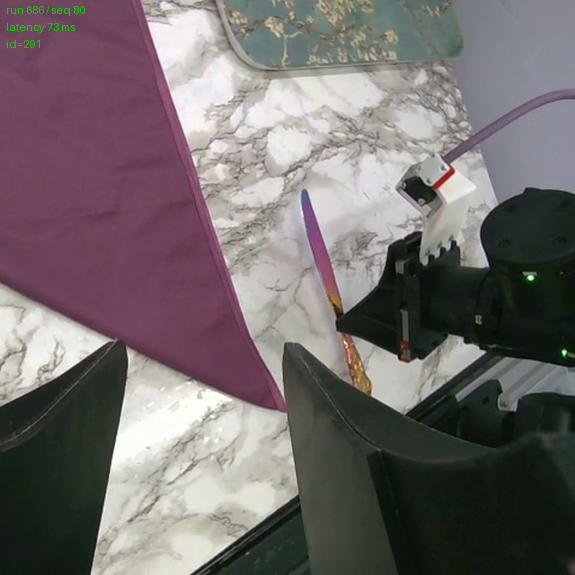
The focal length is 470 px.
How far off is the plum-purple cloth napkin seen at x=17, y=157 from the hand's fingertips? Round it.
About 29 cm
